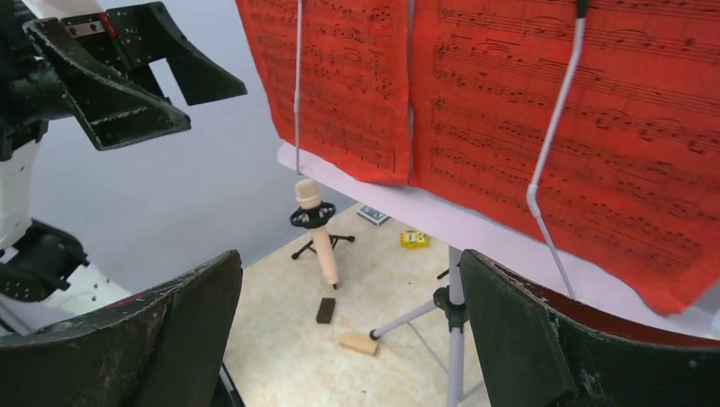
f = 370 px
- Tell me the distance from the viewpoint to the point at (613, 107). Measure in inches.
- 7.3 inches
- camera to the point at (648, 317) longer than camera to the point at (647, 164)?
- yes
- Find the distance between the point at (42, 94) and the point at (587, 101). Measure in inches.
- 17.5 inches
- Is the point at (587, 101) less than 10 inches away from where the picture was taken?
- yes
- How far away from the viewer does the point at (42, 94) sit (inches)?
- 13.3 inches
- For my depth test, please say which of the point at (604, 151) and the point at (406, 379) is the farther object.
- the point at (406, 379)
